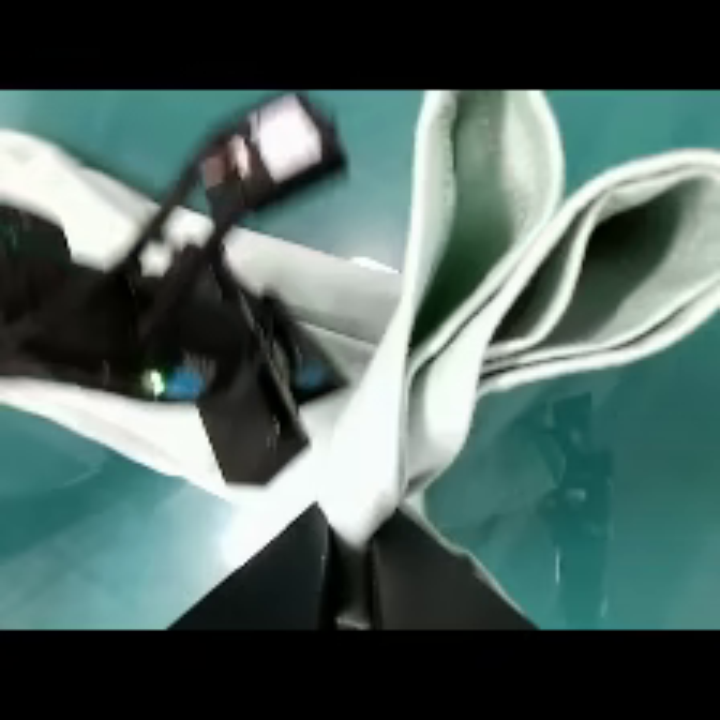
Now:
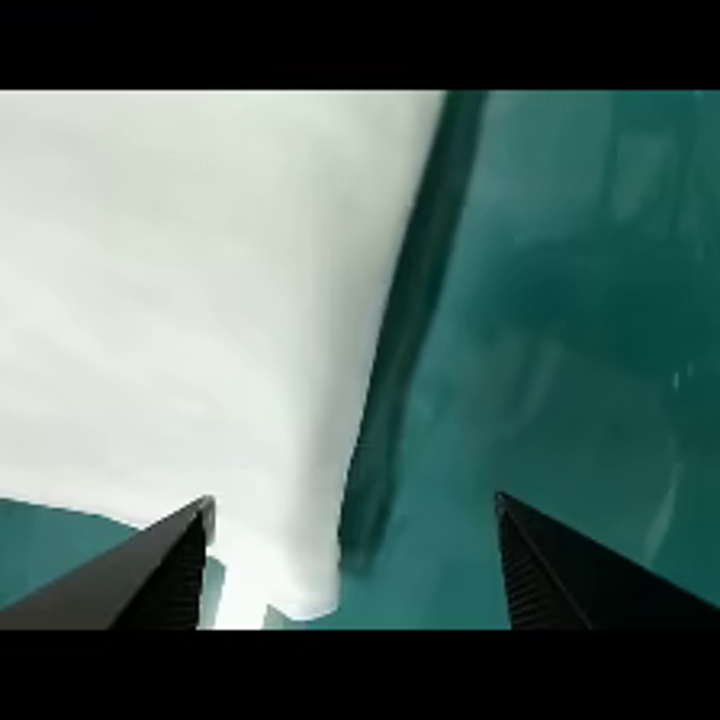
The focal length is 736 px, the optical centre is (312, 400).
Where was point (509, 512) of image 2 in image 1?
on the gripper
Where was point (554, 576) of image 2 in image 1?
on the gripper
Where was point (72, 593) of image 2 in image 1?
on the gripper
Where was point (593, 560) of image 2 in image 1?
on the gripper
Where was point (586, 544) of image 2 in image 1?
on the gripper
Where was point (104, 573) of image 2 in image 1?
on the gripper
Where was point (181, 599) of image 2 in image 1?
on the gripper
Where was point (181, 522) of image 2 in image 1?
on the gripper
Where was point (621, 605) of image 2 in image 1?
on the gripper
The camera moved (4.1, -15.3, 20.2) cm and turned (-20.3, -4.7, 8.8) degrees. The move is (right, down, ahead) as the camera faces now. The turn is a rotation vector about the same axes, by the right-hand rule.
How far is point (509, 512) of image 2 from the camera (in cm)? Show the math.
Match in image 1: it moves with the camera, so can't triangulate
Depth by eye ≈ 15.4 cm
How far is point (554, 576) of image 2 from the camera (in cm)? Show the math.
Match in image 1: it moves with the camera, so can't triangulate
Depth by eye ≈ 12.8 cm
